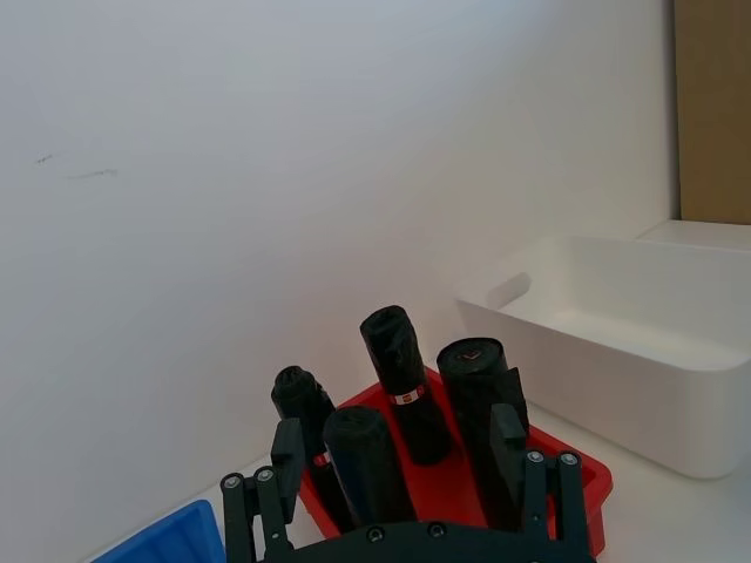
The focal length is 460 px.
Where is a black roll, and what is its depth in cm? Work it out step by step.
Pixel: (387, 331)
Edges: (387, 394), (426, 378)
Apparent span = √((426 − 387)² + (394 − 378)²) = 42 px
Real span ≈ 3.8 cm
Depth = focal length × real span ÷ apparent span = 460 × 3.8 ÷ 42 = 41.6 cm
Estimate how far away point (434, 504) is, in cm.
40.8
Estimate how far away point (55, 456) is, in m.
0.43
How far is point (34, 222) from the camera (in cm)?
39.5
